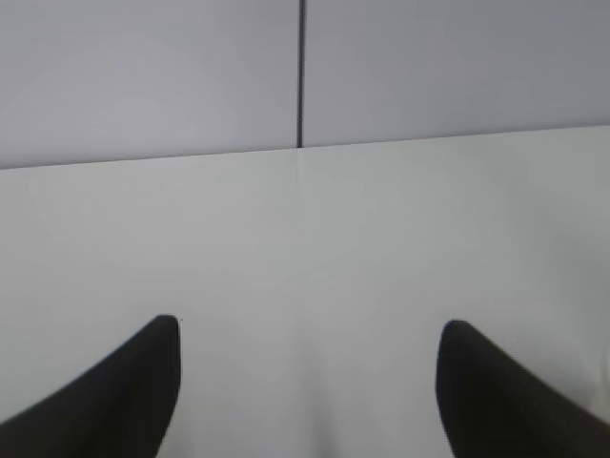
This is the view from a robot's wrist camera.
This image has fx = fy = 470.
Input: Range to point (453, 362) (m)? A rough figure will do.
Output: 0.10 meters
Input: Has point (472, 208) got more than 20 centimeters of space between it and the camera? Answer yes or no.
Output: yes
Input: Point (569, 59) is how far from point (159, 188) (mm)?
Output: 479 millimeters
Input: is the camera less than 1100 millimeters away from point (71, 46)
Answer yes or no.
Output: yes
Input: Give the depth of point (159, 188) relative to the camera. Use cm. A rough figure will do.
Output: 46 centimeters
